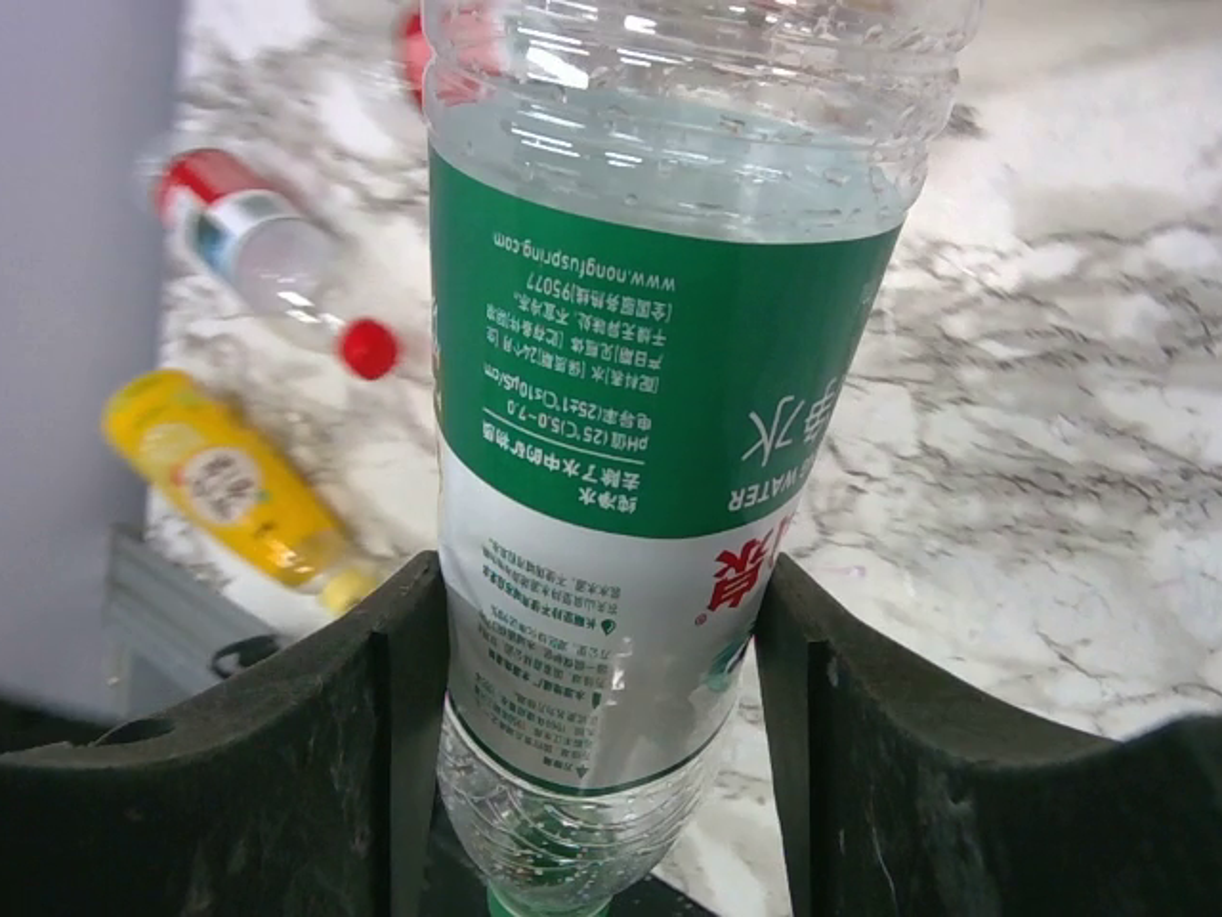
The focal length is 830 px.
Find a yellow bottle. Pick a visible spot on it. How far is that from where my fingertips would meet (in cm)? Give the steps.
Where the fingertips would meet: pixel (603, 566), depth ~ 14.9 cm
Yellow bottle: pixel (178, 434), depth ~ 51.9 cm
Forward = object depth - fingertip depth = 51.9 - 14.9 = 37.0 cm
Right of the fingertips ~ -28.5 cm
Down from the fingertips ~ -3.7 cm
Total distance = sqrt(forward**2 + right**2 + down**2) = sqrt(37.0**2 + (-28.5)**2 + (-3.7)**2) = 46.9 cm
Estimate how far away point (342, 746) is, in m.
0.085
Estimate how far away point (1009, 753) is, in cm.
6.1
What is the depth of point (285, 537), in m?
0.496
